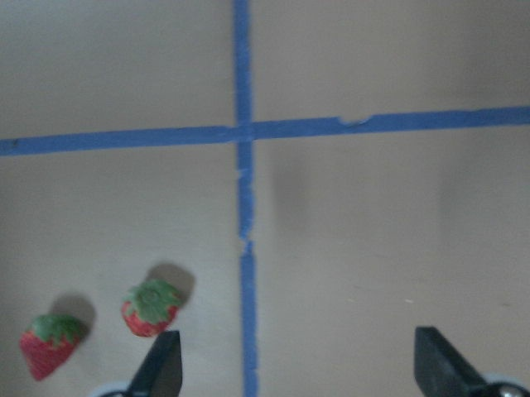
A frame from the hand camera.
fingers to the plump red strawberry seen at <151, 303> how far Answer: 90 millimetres
